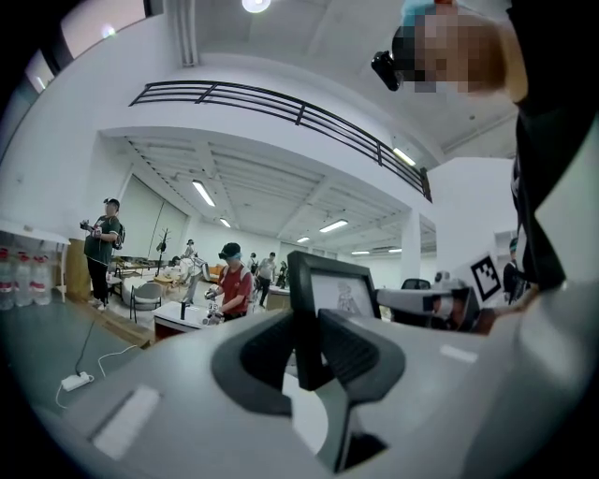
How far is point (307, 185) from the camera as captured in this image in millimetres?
2513

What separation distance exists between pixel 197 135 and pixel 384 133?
3.833 metres

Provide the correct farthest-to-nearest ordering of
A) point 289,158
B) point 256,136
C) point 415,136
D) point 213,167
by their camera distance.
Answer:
point 415,136 > point 213,167 > point 289,158 > point 256,136

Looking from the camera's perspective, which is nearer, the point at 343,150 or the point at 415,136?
the point at 343,150

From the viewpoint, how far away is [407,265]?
6.491 ft

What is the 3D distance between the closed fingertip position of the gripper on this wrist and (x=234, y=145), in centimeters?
190.7

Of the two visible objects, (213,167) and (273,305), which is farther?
(273,305)

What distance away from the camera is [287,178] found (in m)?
2.372

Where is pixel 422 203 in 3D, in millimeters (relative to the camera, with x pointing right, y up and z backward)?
(2319, 691, -2220)

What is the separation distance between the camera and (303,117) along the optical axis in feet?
5.837

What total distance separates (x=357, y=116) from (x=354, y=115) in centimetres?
12.4

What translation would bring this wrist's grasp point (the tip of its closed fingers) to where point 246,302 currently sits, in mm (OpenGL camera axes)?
(-711, -739, -1475)

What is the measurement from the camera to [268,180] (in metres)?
2.499

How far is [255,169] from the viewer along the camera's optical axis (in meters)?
2.228

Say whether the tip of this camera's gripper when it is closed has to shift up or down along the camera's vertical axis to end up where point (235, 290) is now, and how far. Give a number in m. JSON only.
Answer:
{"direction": "down", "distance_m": 0.570}

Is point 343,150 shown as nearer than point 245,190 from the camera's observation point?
Yes

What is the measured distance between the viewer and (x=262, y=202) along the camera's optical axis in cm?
354.3

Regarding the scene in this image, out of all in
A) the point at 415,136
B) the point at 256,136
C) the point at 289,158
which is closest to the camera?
the point at 256,136

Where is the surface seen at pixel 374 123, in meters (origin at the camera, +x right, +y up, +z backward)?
(1.741, 2.813, -2.649)

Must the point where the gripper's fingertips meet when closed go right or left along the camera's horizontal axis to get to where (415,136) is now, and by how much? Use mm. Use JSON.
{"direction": "right", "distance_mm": 3116}

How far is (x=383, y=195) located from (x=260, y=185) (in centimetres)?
228.7

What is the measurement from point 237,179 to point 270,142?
1.558 m

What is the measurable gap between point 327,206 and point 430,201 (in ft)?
8.171

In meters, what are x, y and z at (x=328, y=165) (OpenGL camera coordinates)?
(0.306, 0.888, -1.564)

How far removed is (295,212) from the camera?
148.58 inches

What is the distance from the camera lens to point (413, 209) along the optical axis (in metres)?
2.058

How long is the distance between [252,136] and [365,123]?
276.2 cm
